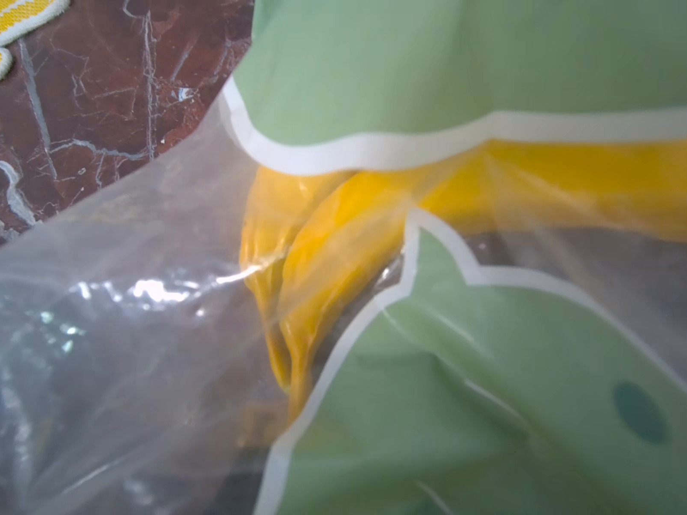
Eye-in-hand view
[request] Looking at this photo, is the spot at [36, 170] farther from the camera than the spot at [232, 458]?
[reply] yes
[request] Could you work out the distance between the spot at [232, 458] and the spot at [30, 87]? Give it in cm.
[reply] 29.3
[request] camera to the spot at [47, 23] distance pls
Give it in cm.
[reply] 22.4
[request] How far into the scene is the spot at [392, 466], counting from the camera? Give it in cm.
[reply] 6.5
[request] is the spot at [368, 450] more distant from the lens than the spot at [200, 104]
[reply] no
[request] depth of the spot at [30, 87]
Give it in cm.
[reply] 20.3
